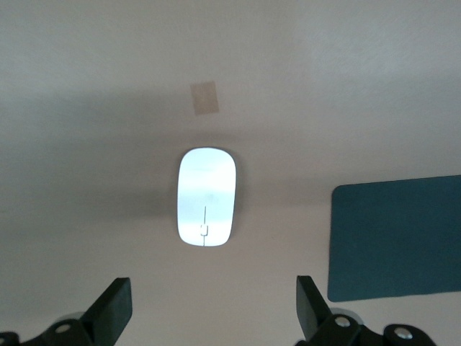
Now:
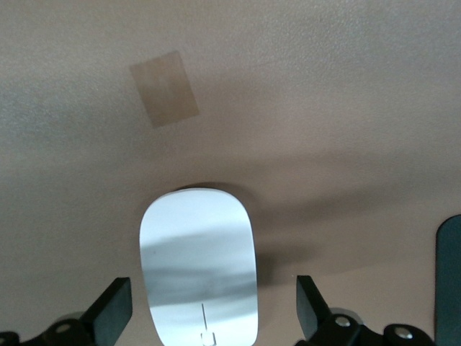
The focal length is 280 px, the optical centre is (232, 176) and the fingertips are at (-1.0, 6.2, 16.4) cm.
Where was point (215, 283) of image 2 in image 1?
[213, 199]
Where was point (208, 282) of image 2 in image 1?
[210, 195]
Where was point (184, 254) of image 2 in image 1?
[200, 181]
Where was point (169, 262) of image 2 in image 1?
[192, 183]
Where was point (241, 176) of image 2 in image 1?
[235, 145]
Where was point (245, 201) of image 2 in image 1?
[235, 159]
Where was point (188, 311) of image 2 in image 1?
[197, 212]
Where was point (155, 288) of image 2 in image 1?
[183, 196]
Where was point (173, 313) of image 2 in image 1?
[189, 210]
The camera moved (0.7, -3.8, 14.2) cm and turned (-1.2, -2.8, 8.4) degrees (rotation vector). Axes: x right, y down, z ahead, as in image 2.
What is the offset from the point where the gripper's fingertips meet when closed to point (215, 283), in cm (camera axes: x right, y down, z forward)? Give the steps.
Same point in image 1: (213, 199)
Lens distortion: small
Corrected for the turn = (213, 199) rotated by (1.2, 2.8, -8.4) degrees = (230, 195)
Shift in y = 195 − 283 = -88 px
Pixels from centre = 195 − 176 = 19 px
Depth = (focal length × move down − pixels from centre × move ahead) ÷ shift = (280 × (-3.8) − 19 × 14.2) ÷ (-88) = (-1064 − 269.8) ÷ (-88) = -1333.8 ÷ (-88) = 15.2 cm
Right of the camera = (x − centre x) × depth ÷ focal length = (215 − 232) × 15.2 ÷ 280 = -0.9 cm
Down from the camera = (y − centre y) × depth ÷ focal length = (283 − 176) × 15.2 ÷ 280 = 5.8 cm
From the fingertips = (right, down, depth) − fingertips = (-0.9, 5.8, 15.2) − (-1.0, 6.2, 16.4) = (0.1, -0.4, -1.2) cm
Between the fingers? yes
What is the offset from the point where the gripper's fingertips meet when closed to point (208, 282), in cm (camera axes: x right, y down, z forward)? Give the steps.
Same point in image 1: (210, 195)
Lens distortion: small
Corrected for the turn = (210, 195) rotated by (1.2, 2.8, -8.4) degrees = (226, 191)
Shift in y = 191 − 282 = -91 px
Pixels from centre = 191 − 176 = 15 px
Depth = (focal length × move down − pixels from centre × move ahead) ÷ shift = (280 × (-3.8) − 15 × 14.2) ÷ (-91) = (-1064 − 213) ÷ (-91) = -1277 ÷ (-91) = 14.0 cm
Right of the camera = (x − centre x) × depth ÷ focal length = (208 − 232) × 14.0 ÷ 280 = -1.2 cm
Down from the camera = (y − centre y) × depth ÷ focal length = (282 − 176) × 14.0 ÷ 280 = 5.3 cm
From the fingertips = (right, down, depth) − fingertips = (-1.2, 5.3, 14.0) − (-1.0, 6.2, 16.4) = (-0.2, -0.9, -2.4) cm
Between the fingers? maybe
